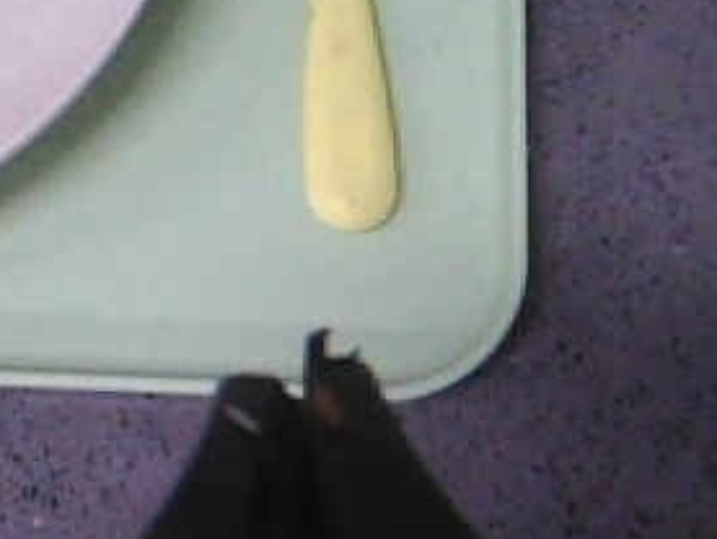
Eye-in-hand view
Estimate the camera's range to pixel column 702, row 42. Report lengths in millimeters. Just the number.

322

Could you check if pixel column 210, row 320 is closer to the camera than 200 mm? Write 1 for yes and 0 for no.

0

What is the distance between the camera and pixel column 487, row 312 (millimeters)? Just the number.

298

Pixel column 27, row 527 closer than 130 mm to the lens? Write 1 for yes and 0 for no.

0

